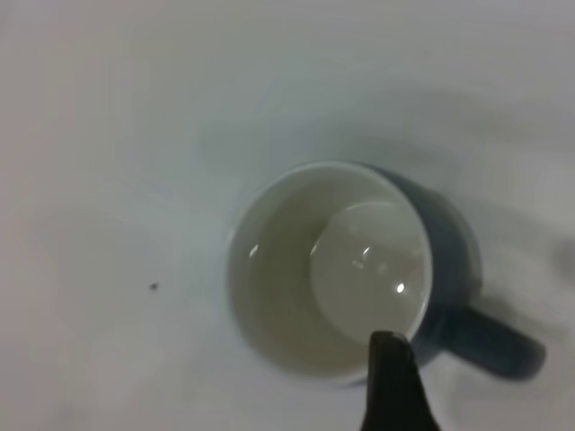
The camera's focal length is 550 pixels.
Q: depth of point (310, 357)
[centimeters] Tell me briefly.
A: The camera sees point (310, 357) at a depth of 21.8 cm.
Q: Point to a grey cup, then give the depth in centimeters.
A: (350, 270), 26.5 cm
